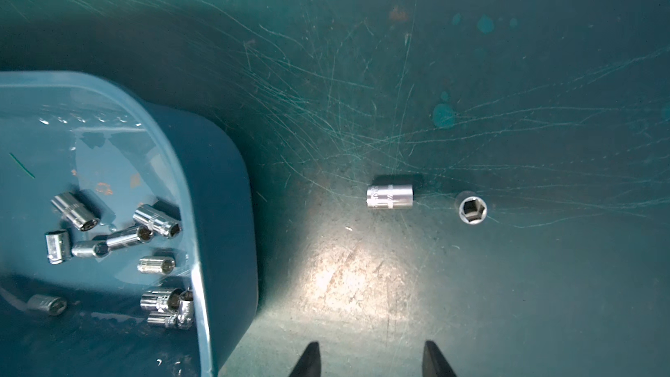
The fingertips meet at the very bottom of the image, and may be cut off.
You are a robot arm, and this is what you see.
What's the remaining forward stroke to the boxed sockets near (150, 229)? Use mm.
100 millimeters
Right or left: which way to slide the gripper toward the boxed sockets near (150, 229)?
left
